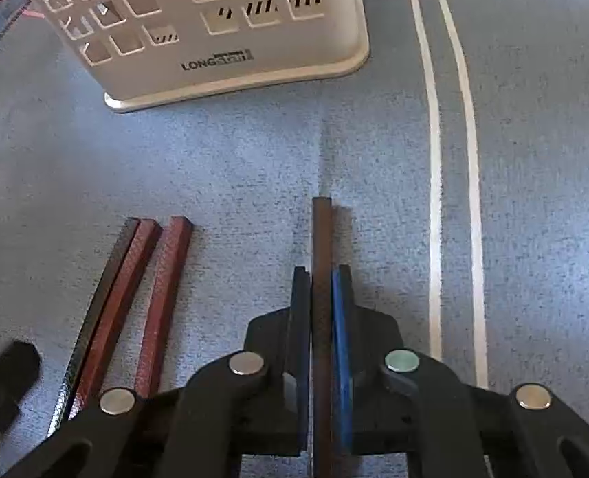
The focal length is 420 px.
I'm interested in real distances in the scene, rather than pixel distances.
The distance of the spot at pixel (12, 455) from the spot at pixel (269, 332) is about 135 millimetres.
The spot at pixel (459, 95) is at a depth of 143 millimetres.
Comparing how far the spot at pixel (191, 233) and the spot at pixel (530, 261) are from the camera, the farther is the spot at pixel (191, 233).
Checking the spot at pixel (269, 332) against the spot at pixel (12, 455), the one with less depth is the spot at pixel (269, 332).
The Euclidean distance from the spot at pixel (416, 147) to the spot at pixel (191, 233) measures 86 millimetres.
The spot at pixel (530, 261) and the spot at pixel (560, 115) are 58 millimetres apart.
